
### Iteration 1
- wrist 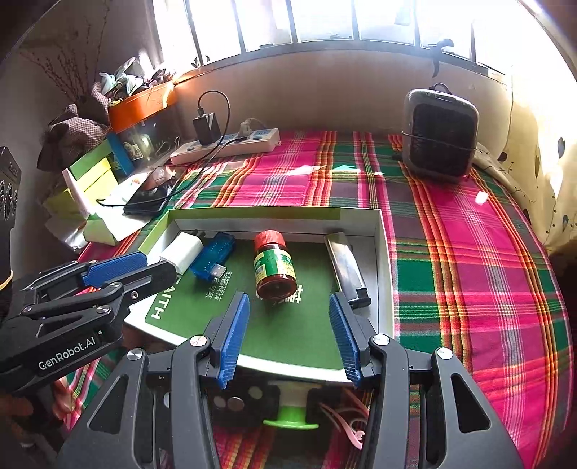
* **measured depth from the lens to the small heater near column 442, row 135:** 225 mm
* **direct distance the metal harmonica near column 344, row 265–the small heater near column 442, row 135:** 239 mm

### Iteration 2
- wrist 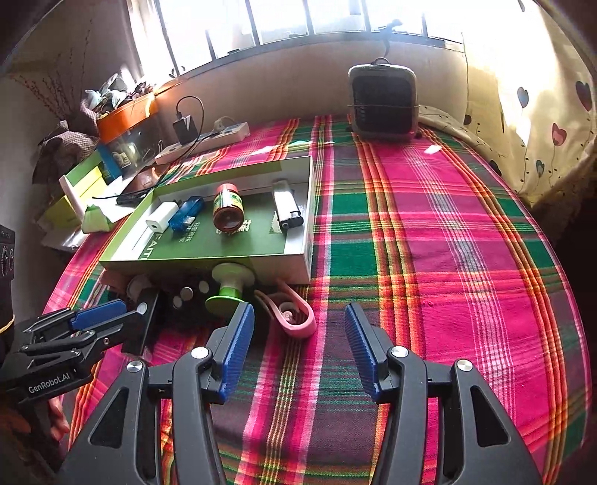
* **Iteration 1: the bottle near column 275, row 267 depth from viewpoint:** 165 mm
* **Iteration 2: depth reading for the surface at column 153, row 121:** 553 mm
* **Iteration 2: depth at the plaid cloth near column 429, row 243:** 177 mm
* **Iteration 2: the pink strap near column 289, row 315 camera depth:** 142 mm
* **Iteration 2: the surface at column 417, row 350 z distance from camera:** 122 mm
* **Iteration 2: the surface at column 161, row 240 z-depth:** 249 mm
